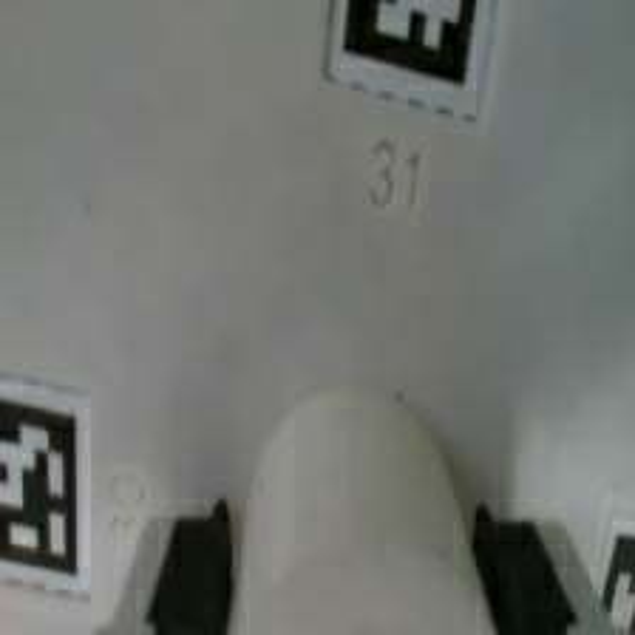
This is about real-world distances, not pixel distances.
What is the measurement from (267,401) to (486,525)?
0.043m

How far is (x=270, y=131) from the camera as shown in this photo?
0.072 m

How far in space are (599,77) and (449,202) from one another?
0.084ft

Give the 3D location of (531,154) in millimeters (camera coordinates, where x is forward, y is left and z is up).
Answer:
(74, -34, 15)

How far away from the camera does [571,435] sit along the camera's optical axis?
0.276 feet

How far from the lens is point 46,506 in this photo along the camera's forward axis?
84 mm

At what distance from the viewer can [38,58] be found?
68 mm

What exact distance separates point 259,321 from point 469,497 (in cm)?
4.4

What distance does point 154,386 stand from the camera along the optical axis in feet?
0.262

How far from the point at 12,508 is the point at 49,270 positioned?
2.9 centimetres

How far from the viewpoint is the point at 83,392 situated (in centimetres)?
8.0

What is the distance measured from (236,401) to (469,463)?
0.144ft

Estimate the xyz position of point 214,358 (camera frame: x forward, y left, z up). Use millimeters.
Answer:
(79, 19, -5)

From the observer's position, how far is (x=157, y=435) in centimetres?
8.2

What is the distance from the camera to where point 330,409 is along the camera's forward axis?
0.074m

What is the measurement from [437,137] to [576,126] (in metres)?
0.023

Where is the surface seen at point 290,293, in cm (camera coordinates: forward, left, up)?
(7.7, 0.5, 0.2)

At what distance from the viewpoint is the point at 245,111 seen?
71 millimetres
